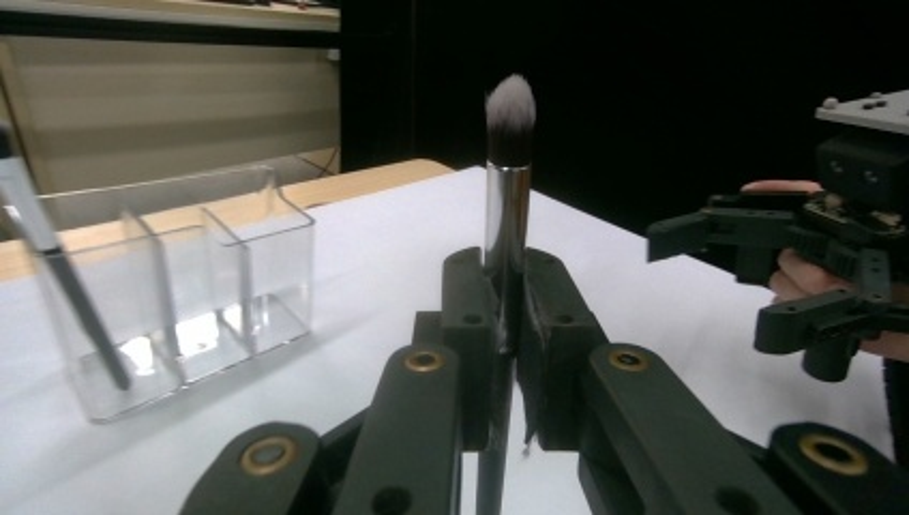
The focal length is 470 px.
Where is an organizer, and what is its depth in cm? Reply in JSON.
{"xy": [194, 267], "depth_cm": 22.9}
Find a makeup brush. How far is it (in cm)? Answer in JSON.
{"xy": [509, 104], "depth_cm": 7.8}
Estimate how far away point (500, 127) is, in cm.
8.0
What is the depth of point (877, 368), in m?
0.396
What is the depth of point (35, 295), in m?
0.303
